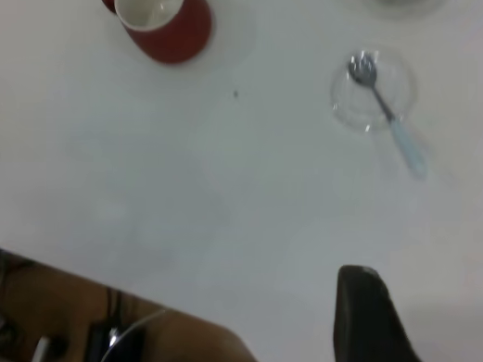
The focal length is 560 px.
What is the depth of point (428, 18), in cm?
58.3
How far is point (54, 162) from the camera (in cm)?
66.1
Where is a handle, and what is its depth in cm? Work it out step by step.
Position in the image: (408, 147)
Opposite edges: (394, 120), (424, 177)
Apparent size = √((424 - 394)² + (177 - 120)²) = 64 px
True size ≈ 6.4 cm
Depth = focal length · true size / apparent size = 560 · 6.4 / 64 = 56.0 cm
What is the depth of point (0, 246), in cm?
65.5
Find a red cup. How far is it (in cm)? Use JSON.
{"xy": [159, 6], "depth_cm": 62.0}
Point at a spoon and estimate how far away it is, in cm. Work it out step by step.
Position in the image: (361, 64)
Opposite edges: (355, 55), (417, 177)
Apparent size = √((417 - 355)² + (177 - 55)²) = 137 px
True size ≈ 14.2 cm
Depth = focal length · true size / apparent size = 560 · 14.2 / 137 = 58.0 cm
